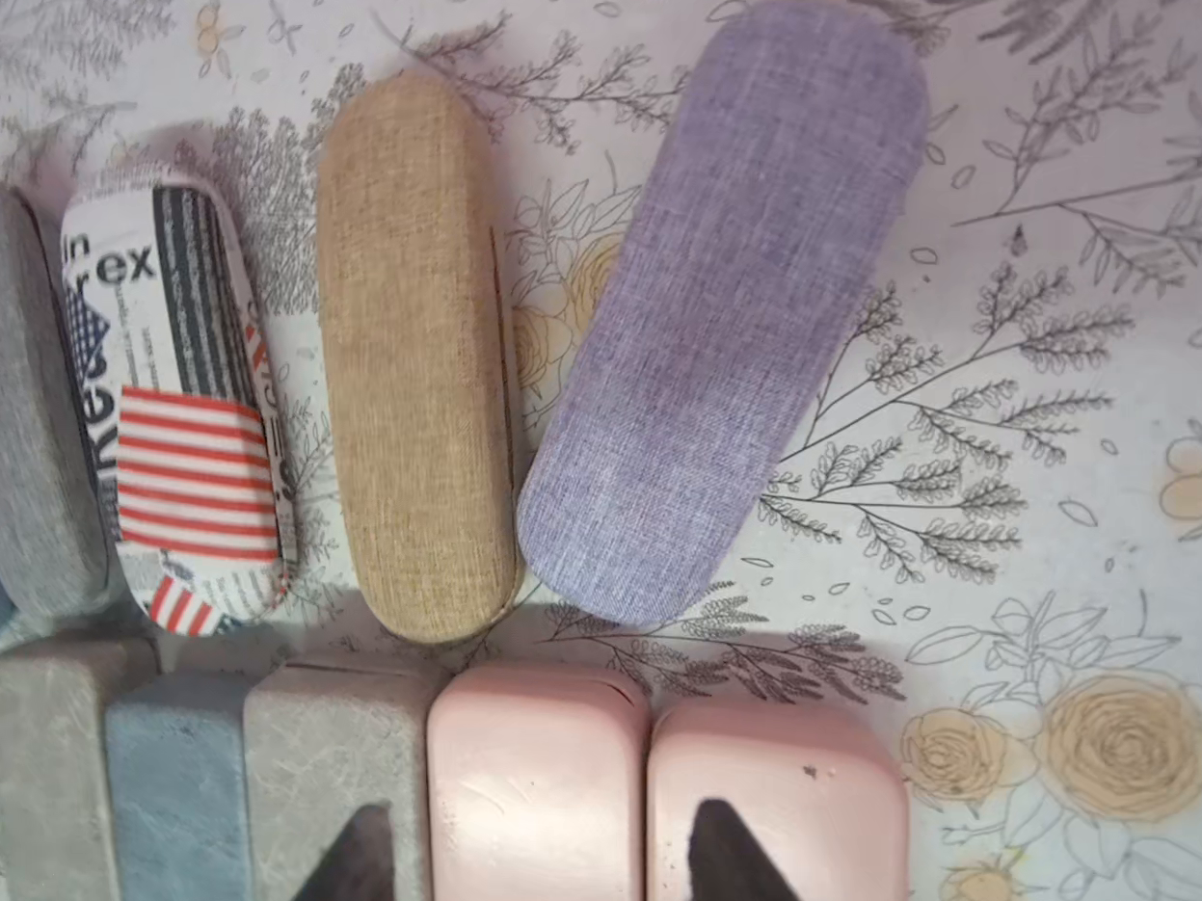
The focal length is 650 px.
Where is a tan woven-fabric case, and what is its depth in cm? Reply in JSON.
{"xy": [411, 309], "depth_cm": 19.6}
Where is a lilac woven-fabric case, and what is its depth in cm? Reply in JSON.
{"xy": [790, 153], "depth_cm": 16.4}
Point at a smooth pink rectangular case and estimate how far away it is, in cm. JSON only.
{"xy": [533, 731], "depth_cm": 20.1}
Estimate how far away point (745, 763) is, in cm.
18.3
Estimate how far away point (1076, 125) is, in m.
0.175
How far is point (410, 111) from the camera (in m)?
0.192
